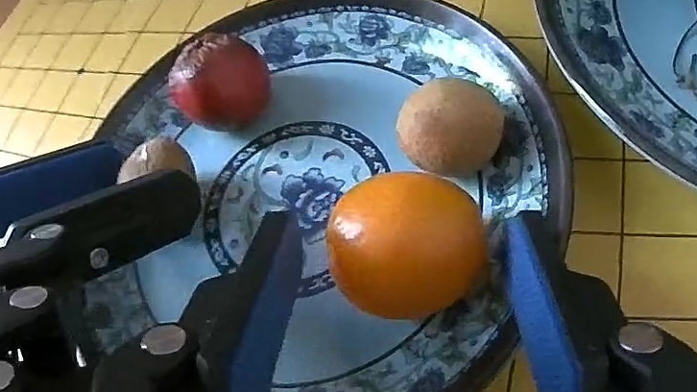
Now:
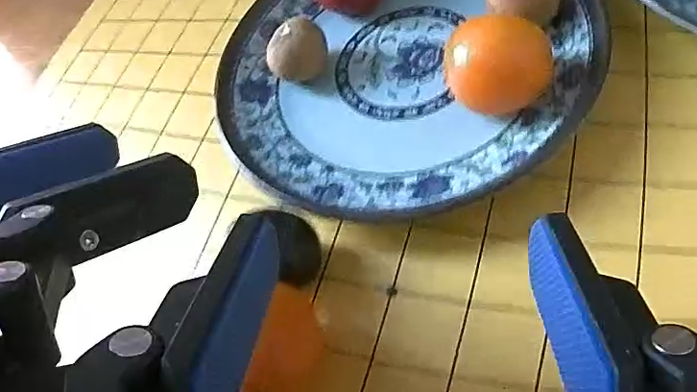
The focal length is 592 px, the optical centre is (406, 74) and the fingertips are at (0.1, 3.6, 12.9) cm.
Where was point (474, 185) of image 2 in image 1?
out of view
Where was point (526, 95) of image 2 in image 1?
[443, 293]
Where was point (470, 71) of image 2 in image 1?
[361, 255]
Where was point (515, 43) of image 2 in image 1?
[426, 218]
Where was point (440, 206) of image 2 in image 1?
out of view
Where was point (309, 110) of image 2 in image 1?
[171, 269]
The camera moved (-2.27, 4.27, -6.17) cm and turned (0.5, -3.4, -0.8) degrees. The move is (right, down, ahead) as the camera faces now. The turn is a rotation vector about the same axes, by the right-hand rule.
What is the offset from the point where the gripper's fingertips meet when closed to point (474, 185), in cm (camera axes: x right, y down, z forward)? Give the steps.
Same point in image 1: out of view, so can't triangulate
Depth by eye ≈ 16.9 cm
Right of the camera = (x − centre x) × depth ÷ focal length = (474 − 406) × 16.9 ÷ 592 = 1.9 cm
Down from the camera = (y − centre y) × depth ÷ focal length = (185 − 74) × 16.9 ÷ 592 = 3.2 cm
Offset = (right, down, depth) − fingertips = (1.9, 3.2, 16.9) − (0.1, 3.6, 12.9) = (1.8, -0.4, 4.0) cm
Between the fingers? no
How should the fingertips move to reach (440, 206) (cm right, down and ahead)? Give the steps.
Same point in image 1: out of view, so can't triangulate
Depth by eye ≈ 16.5 cm
Right of the camera = (x − centre x) × depth ÷ focal length = (440 − 406) × 16.5 ÷ 592 = 0.9 cm
Down from the camera = (y − centre y) × depth ÷ focal length = (206 − 74) × 16.5 ÷ 592 = 3.7 cm
Offset = (right, down, depth) − fingertips = (0.9, 3.7, 16.5) − (0.1, 3.6, 12.9) = (0.8, 0.1, 3.6) cm
Between the fingers? no
